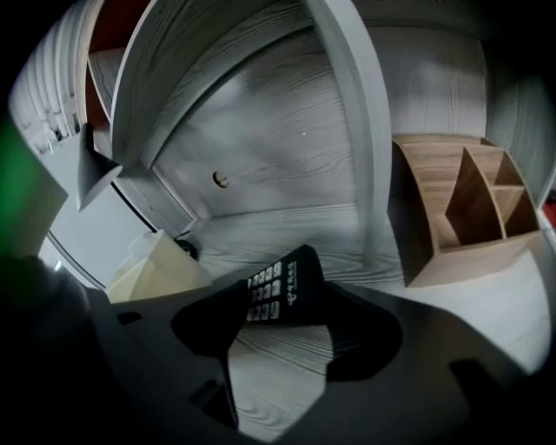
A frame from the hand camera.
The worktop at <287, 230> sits 10.0 in from the camera.
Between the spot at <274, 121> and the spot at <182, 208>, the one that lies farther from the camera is the spot at <182, 208>.
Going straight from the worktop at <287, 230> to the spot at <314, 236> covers 2.3 in.
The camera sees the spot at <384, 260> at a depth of 5.4 in.
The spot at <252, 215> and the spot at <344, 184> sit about 9.4 in from each other.
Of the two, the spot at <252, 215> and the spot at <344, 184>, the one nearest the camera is the spot at <344, 184>.
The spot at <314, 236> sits 8.5 in from the camera.
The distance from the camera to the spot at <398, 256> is 5.2 in.
